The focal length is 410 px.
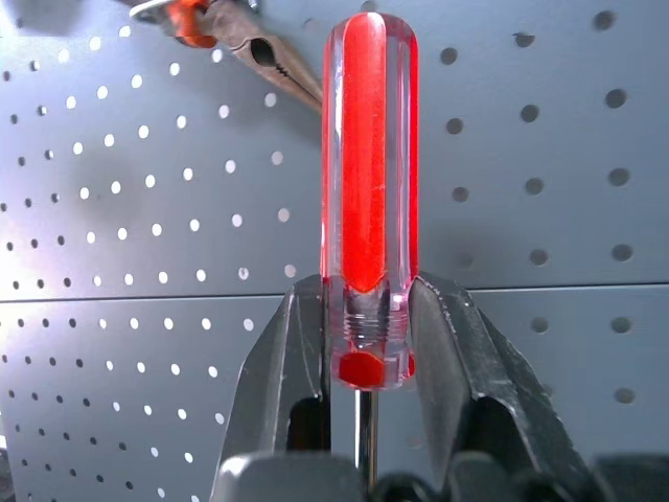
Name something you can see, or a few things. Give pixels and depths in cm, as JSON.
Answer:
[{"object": "red-handled screwdriver", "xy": [369, 158], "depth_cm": 9.9}]

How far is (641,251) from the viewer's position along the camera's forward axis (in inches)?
6.17

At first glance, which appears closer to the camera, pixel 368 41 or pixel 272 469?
pixel 272 469

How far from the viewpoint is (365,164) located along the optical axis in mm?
99

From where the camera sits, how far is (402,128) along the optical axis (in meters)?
0.101

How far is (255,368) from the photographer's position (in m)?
0.070

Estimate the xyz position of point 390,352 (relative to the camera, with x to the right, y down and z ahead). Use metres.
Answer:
(0.014, 0.024, 0.100)

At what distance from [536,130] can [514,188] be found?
2.4cm

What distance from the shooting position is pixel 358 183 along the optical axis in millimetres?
99

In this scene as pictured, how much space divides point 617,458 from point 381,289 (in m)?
0.057

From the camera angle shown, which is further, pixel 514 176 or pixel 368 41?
pixel 514 176

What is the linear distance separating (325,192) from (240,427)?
0.202ft

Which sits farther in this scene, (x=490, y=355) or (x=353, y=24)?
(x=353, y=24)

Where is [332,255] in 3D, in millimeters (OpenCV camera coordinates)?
(0, 1, 102)

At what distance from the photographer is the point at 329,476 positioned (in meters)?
0.048

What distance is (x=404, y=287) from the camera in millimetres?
100

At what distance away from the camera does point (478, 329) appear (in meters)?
0.074
